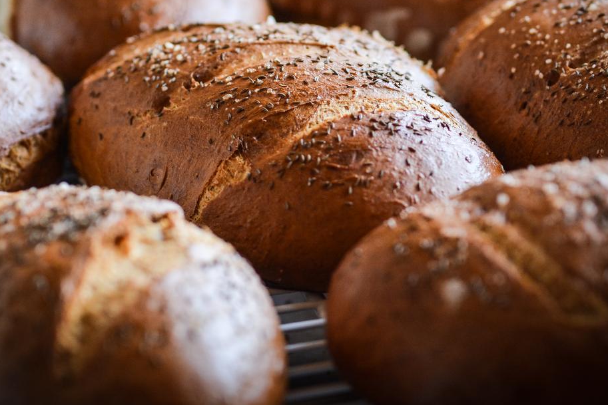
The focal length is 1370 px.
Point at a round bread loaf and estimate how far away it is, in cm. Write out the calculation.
Pixel: (274, 138)
Endpoints: (70, 111), (499, 165)
Size in the image = √((499 − 70)² + (165 − 111)²) = 432 px
True size ≈ 20.0 cm
Distance from the camera = focal length × true size / size in the image = 1370 × 20.0 / 432 = 63.4 cm
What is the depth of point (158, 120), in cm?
65.0
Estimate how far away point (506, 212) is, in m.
0.54
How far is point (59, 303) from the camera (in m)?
0.51
